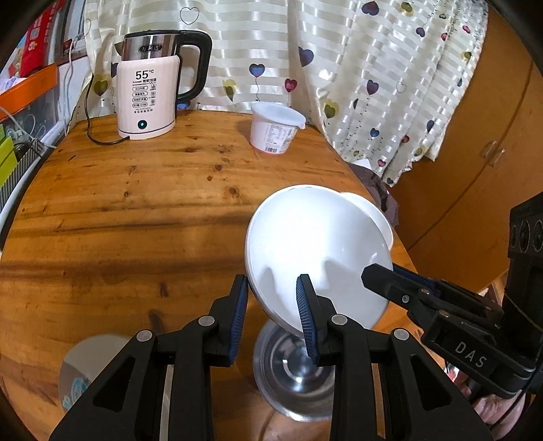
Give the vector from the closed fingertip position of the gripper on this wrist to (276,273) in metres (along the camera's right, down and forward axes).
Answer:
(0.005, -0.003, 0.013)

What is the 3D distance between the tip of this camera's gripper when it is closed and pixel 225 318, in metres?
0.053

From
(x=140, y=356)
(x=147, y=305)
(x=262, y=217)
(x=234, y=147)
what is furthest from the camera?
(x=234, y=147)

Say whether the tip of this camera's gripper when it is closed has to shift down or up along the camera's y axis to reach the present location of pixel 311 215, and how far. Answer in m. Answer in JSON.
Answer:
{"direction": "up", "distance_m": 0.044}

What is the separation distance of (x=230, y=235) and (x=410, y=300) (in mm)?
224

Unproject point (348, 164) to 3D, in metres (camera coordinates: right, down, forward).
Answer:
(0.317, -0.256, 0.776)

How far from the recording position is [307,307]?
0.088 meters

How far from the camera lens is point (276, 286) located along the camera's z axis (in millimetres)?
139

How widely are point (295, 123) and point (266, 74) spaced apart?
11.46 inches

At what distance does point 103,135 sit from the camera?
333 mm

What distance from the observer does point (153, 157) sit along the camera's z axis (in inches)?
12.87

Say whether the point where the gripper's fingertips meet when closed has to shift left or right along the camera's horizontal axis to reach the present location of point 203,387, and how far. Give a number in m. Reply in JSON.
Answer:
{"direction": "left", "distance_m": 0.019}

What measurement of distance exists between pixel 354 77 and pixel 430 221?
2.415ft

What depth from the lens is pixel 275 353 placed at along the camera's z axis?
0.190 metres

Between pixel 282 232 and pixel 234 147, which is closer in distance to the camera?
pixel 282 232

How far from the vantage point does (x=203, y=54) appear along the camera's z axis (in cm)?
30.6

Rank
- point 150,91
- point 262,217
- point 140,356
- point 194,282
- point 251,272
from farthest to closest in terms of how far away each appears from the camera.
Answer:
point 150,91, point 194,282, point 262,217, point 251,272, point 140,356

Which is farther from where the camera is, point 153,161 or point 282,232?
point 153,161

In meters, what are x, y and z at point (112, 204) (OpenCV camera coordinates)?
(-0.234, -0.034, 0.243)

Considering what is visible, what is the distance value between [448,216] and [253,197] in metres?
0.919

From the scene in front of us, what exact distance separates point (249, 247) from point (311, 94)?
57.0 centimetres

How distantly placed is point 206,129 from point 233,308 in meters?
0.457

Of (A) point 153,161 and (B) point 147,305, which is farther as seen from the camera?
(A) point 153,161

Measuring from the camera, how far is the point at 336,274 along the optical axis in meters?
0.164

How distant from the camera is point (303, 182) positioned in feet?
1.296

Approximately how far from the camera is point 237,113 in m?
0.543

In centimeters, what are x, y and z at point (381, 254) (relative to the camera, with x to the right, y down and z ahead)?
(8.8, 2.1, 14.8)
